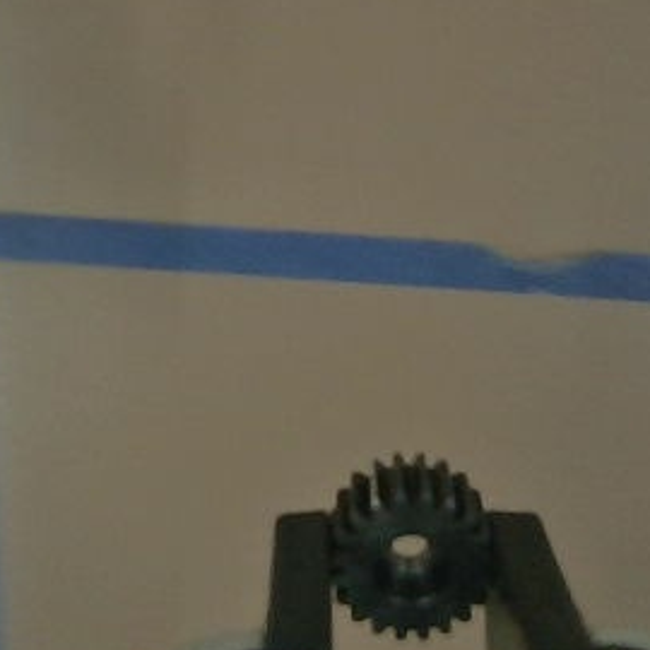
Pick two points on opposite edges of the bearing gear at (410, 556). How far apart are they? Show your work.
Real span ≈ 2.1 cm
Opposite edges: (410, 461), (410, 631)
Span in pixels = 631 - 461 = 170 px
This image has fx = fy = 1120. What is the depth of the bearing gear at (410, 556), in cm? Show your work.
Depth = focal length · real span / span in pixels = 1120 · 2.1 / 170 = 13.8 cm
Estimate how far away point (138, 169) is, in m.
0.217
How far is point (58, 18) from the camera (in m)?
0.209
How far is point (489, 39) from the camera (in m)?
0.210
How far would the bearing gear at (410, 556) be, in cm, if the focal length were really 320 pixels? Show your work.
Depth = focal length · real span / span in pixels = 320 · 2.1 / 170 = 4.0 cm
